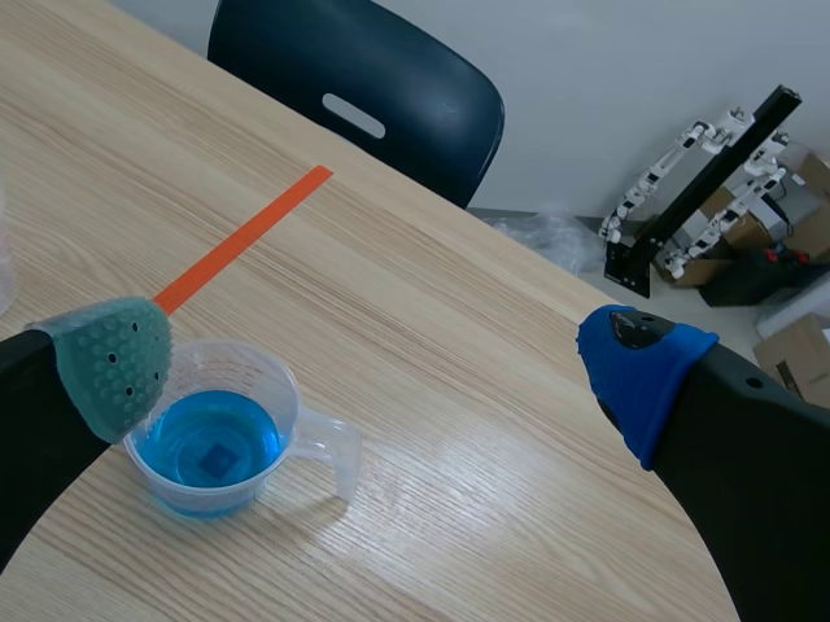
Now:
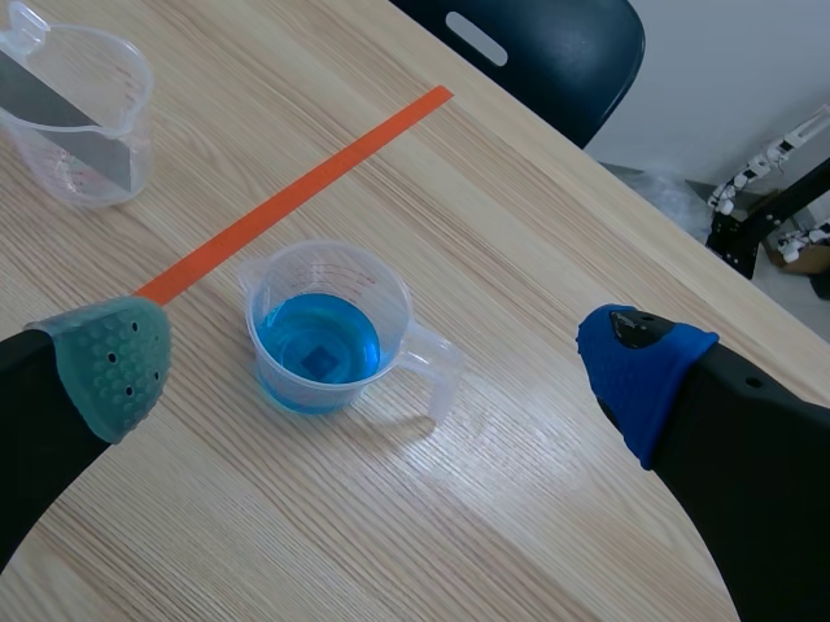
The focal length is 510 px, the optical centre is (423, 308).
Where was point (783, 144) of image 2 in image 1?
[651, 176]
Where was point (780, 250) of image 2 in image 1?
[667, 268]
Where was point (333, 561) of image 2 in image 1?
out of view
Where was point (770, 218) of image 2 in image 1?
[654, 241]
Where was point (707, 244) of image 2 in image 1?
[605, 272]
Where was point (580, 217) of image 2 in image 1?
[468, 272]
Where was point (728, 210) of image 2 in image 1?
[616, 239]
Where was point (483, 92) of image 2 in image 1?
[361, 167]
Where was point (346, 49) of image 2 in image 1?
[222, 141]
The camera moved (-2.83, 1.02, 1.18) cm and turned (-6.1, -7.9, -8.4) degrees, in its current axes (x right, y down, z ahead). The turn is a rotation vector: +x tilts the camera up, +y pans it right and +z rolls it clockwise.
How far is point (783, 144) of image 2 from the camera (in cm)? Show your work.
Match in image 1: (651, 176)
Lens distortion: small
Without the rotation = (651, 176) rotated by (6.1, 7.9, 8.4) degrees = (774, 148)
Shift in x = 774 − 783 = -9 px, too small to triangulate
Depth ≈ 148.9 cm
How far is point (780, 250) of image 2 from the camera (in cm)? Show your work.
Match in image 1: (667, 268)
Lens distortion: small
Without the rotation = (667, 268) rotated by (6.1, 7.9, 8.4) degrees = (771, 252)
Shift in x = 771 − 780 = -9 px, too small to triangulate
Depth ≈ 168.9 cm
